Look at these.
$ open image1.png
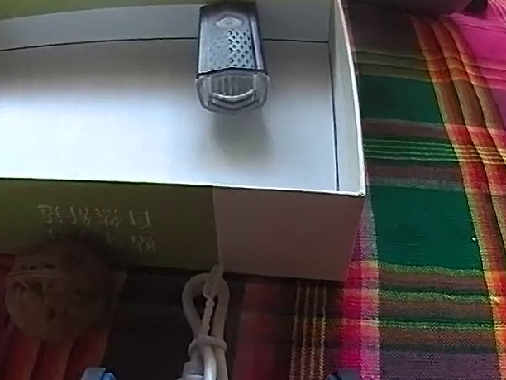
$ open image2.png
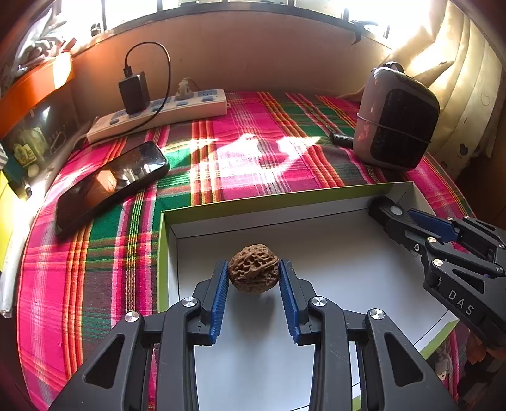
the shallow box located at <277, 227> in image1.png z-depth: 5.1 inches.
